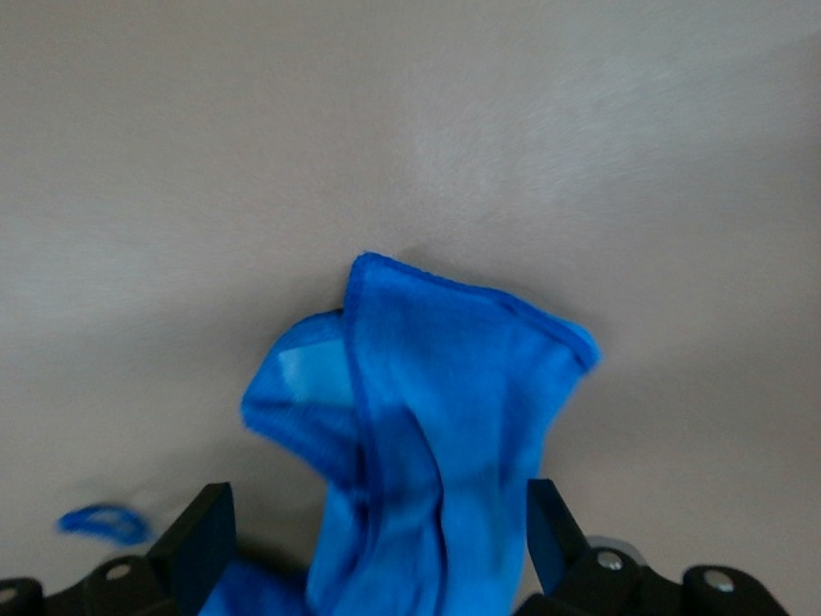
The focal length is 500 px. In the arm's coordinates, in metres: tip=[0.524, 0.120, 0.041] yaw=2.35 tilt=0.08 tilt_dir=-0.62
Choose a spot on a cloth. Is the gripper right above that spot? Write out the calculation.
Cloth: at (420, 394)
Where the gripper would land: (388, 463)
Offset right in the picture: about 0.012 m
Offset up in the picture: about 0.026 m
Picture right, in the arm's axes = (cos(yaw), sin(yaw)) = (cos(2.35), sin(2.35)) = (-0.703, 0.711)
Picture up, in the arm's axes = (-sin(yaw), cos(yaw)) = (-0.711, -0.703)
Move = offset right * picture right + offset up * picture up = 0.012 * (-0.703, 0.711) + 0.026 * (-0.711, -0.703) = (-0.027, -0.010) m
Target = tip + move = (0.524, 0.120) + (-0.027, -0.010) = (0.497, 0.110) m
Distance to move = sqrt((-0.027)^2 + (-0.010)^2) = 0.029 m
Lined up (within 0.02 m)? 0.029 >= 0.02, so no
